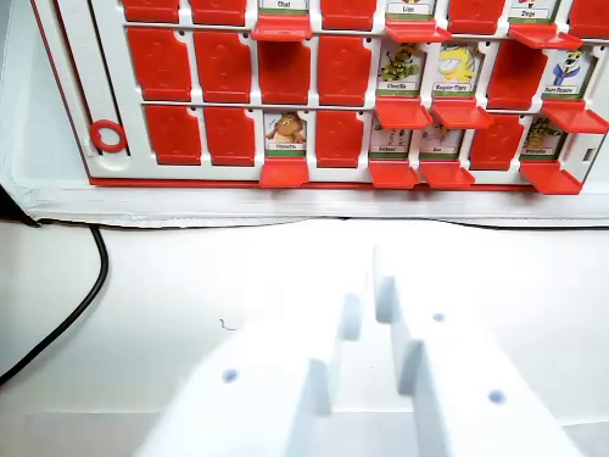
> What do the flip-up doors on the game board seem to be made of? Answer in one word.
Plastic
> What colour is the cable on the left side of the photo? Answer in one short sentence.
The cable on the left is black.
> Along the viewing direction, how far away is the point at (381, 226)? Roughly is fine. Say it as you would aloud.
Twenty-eight centimetres
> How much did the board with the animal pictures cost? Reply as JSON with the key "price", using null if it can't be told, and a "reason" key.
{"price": null, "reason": "The photo does not show what the board cost."}
